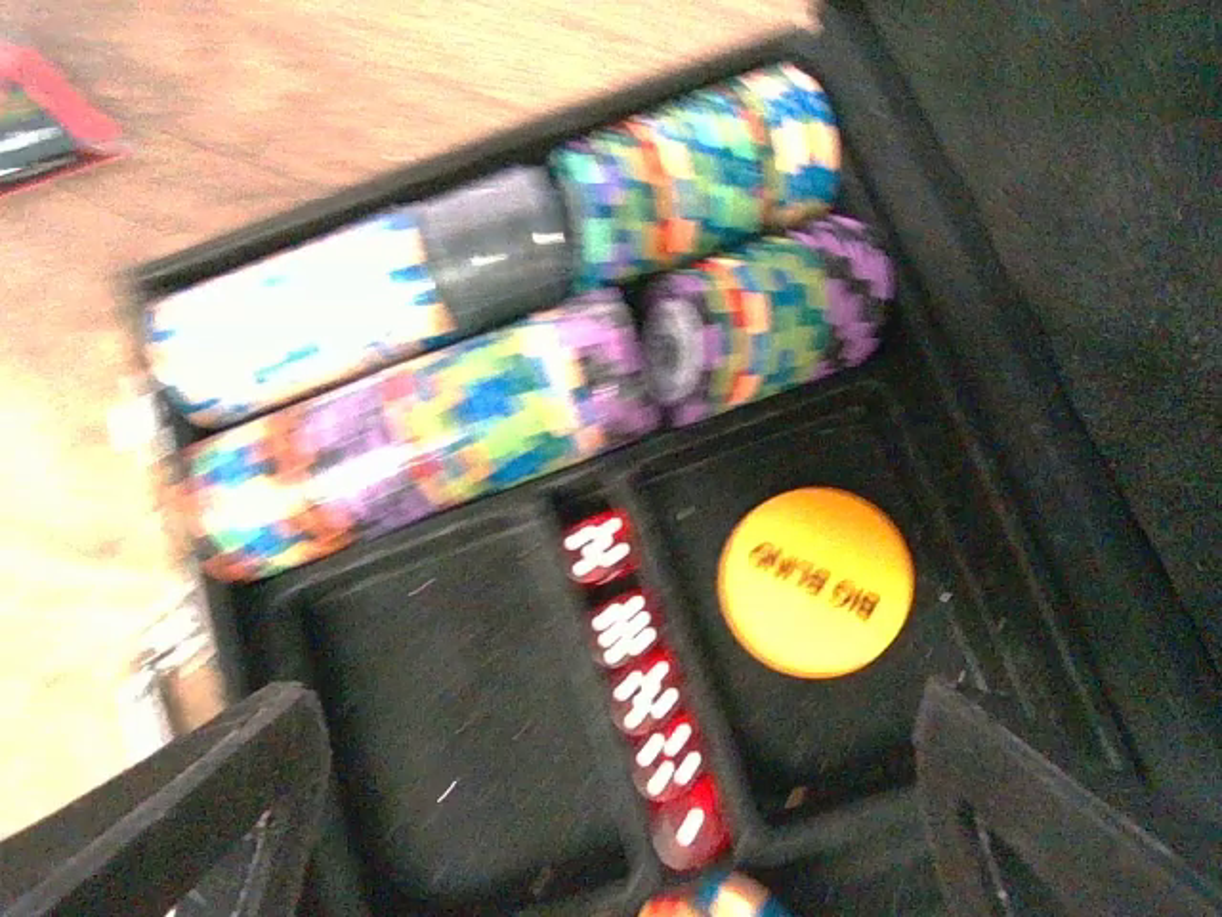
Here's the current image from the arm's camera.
<question>width of the orange button?
(a) 0.151 m
(b) 0.105 m
(c) 0.050 m
(d) 0.073 m</question>
<answer>c</answer>
<question>What's the range from the camera to the orange button?
(a) 0.341 m
(b) 0.195 m</question>
<answer>b</answer>
